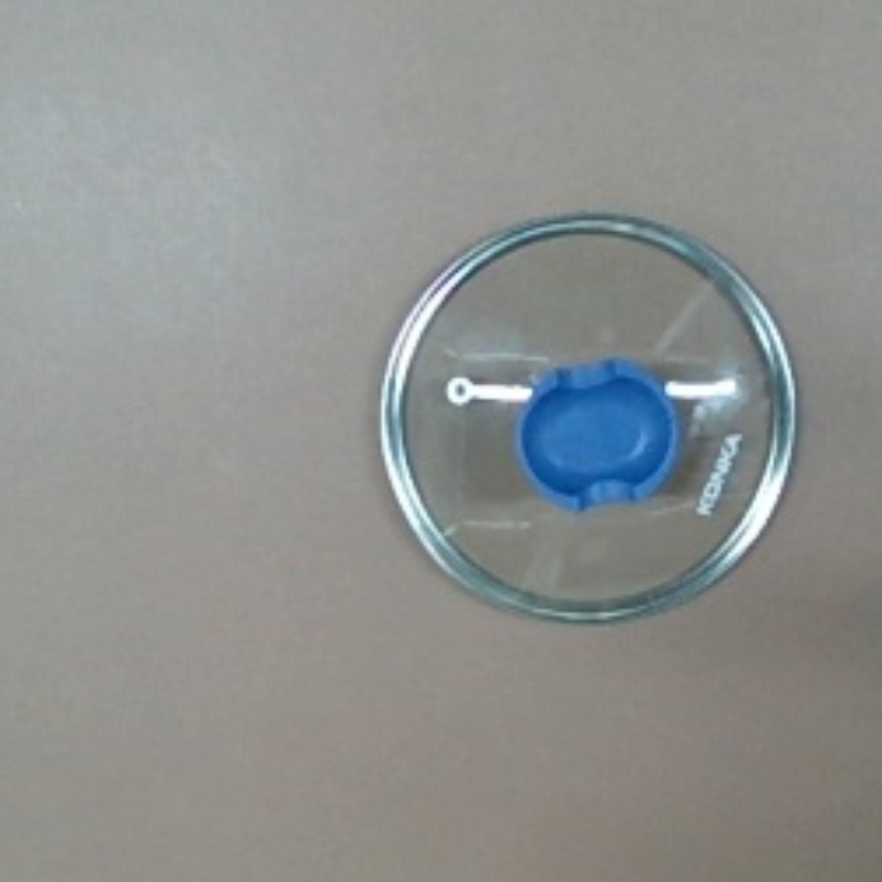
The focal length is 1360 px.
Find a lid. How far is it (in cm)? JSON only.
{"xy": [586, 390], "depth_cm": 52.2}
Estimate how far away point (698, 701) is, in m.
0.60
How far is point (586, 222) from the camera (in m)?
0.56
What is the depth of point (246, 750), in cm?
60.3
